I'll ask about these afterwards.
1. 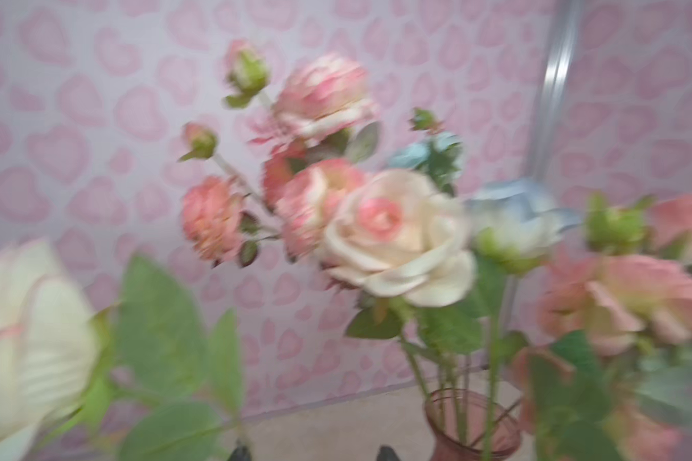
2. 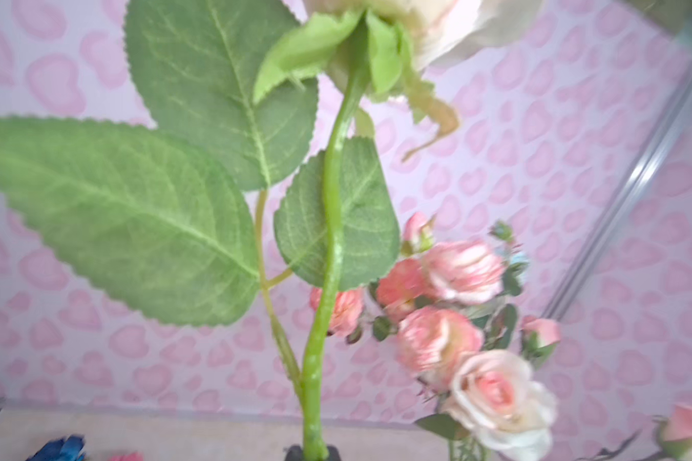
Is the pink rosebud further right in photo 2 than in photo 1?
yes

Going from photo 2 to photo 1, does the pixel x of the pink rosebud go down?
yes

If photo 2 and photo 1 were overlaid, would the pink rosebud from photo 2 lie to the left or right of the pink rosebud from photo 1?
right

